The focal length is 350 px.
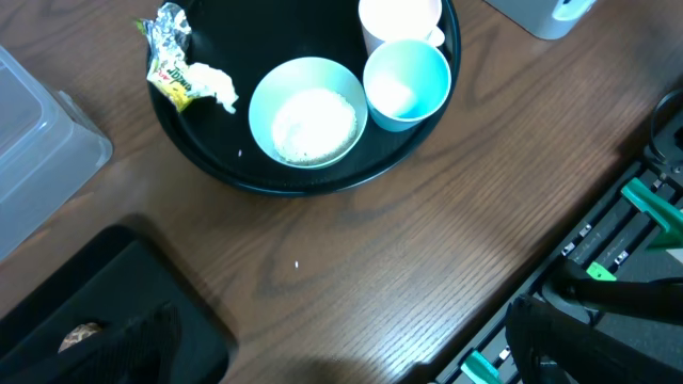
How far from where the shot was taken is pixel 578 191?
0.36m

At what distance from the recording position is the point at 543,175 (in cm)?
36.7

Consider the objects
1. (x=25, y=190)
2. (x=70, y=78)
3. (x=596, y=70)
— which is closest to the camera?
(x=25, y=190)

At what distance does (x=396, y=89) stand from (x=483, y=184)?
13.9cm

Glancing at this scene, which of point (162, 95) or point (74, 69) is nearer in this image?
point (162, 95)

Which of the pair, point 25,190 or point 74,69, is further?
point 74,69

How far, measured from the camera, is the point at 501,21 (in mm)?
411

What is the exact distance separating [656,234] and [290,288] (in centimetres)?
36.2

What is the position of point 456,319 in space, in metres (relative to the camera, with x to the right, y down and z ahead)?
(0.111, 0.125, 0.341)

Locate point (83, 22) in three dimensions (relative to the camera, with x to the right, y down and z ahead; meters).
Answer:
(-0.336, -0.219, 0.443)

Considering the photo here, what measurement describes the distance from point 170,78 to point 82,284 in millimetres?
240

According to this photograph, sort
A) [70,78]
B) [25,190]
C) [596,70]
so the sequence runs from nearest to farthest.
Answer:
[25,190]
[596,70]
[70,78]

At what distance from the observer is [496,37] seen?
40.7cm

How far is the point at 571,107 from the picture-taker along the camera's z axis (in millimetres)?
382

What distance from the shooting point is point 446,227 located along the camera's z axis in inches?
14.22

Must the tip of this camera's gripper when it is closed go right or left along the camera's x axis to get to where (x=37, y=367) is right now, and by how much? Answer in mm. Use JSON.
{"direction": "left", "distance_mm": 52}

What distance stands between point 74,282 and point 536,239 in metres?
0.48

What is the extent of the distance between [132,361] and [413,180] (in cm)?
32.6

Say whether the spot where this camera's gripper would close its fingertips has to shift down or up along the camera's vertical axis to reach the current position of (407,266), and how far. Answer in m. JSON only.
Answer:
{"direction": "down", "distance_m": 0.042}

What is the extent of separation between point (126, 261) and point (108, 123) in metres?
0.17

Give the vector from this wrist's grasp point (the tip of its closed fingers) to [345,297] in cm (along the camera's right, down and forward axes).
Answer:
(0.2, 7.2, 25.6)

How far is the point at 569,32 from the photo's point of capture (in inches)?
15.85

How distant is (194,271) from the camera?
364mm

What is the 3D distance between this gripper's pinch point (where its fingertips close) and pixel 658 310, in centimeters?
21.9

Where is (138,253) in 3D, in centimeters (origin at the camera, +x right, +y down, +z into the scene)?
(-22.1, 6.5, 36.9)

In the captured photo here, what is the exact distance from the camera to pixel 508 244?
35.4 cm

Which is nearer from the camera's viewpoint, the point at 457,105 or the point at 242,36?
the point at 457,105
